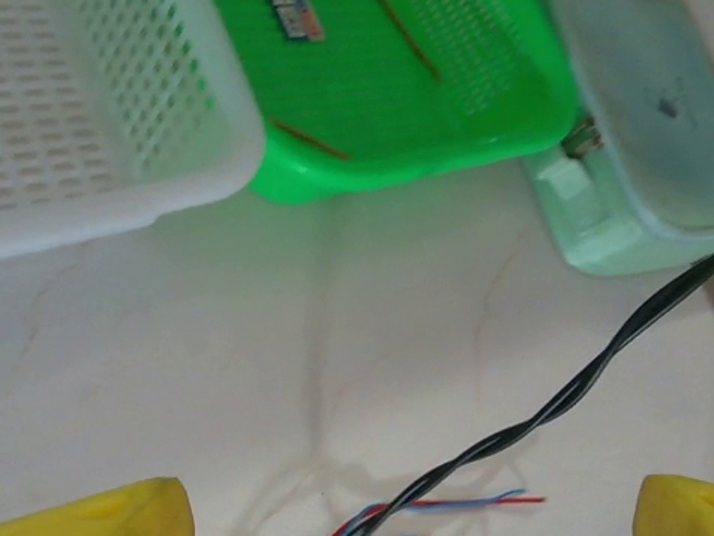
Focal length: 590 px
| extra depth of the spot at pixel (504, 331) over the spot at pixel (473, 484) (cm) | 5.9 |
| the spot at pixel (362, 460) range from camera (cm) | 34.5 |
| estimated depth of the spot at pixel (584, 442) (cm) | 42.1 |
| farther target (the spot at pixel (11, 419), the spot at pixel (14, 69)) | spot at pixel (14, 69) |
